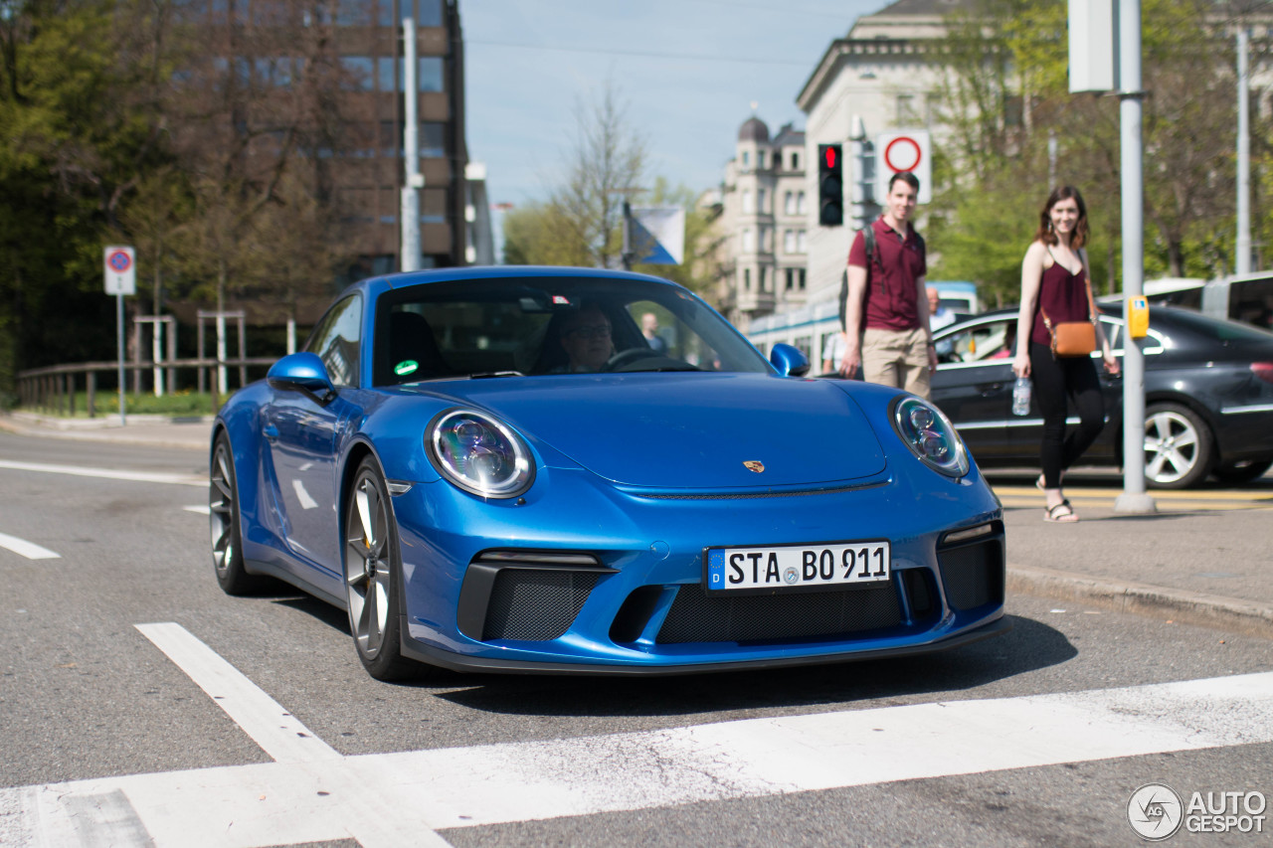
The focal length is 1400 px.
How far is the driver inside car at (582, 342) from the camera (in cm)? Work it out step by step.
Edges: (587, 305), (587, 372)
Physical span ~ 24.3 cm
Span in the image = 372 - 305 = 67 px
Depth = focal length * physical span / span in the image = 1400 * 24.3 / 67 = 507.8 cm
